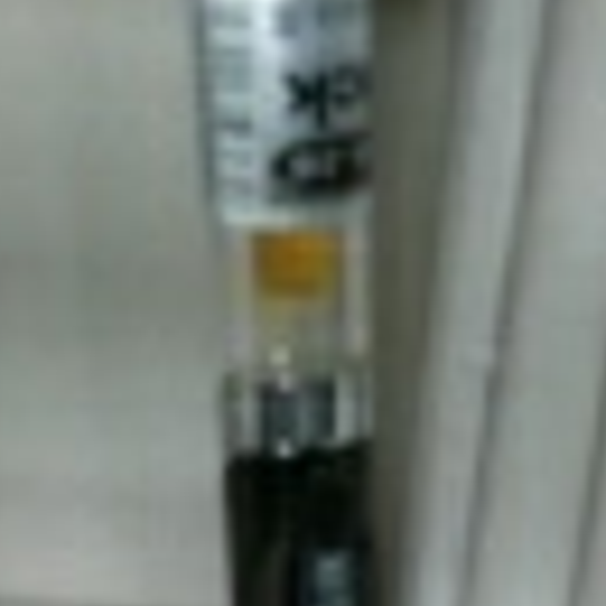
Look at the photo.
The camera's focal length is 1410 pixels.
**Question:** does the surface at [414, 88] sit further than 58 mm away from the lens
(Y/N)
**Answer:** Y

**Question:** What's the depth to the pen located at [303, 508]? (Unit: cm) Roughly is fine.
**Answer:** roughly 10 cm

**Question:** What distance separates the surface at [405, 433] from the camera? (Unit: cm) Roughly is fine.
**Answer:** roughly 12 cm

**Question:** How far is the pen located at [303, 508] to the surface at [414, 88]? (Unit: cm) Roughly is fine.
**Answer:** roughly 4 cm

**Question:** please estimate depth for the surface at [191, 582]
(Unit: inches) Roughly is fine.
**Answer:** roughly 5 in

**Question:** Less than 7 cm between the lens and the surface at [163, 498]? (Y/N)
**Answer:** N

